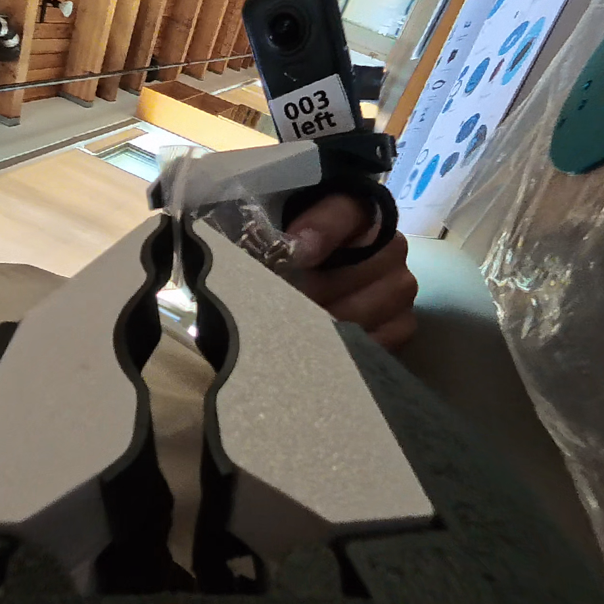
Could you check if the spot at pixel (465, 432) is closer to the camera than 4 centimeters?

No.

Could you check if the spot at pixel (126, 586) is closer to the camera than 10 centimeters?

No.

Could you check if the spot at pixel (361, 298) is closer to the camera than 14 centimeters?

No.

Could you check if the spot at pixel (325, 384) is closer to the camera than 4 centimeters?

No.

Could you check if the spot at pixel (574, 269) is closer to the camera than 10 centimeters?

No.

